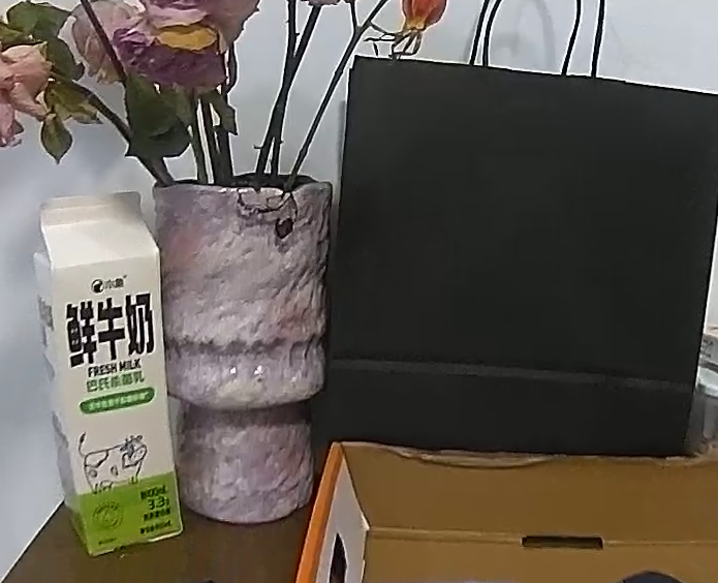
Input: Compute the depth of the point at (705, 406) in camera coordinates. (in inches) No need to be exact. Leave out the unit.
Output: 20
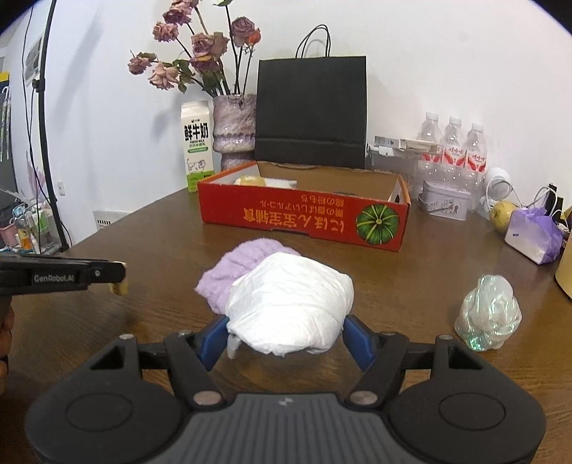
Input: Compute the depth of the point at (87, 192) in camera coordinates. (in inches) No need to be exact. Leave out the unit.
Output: 41
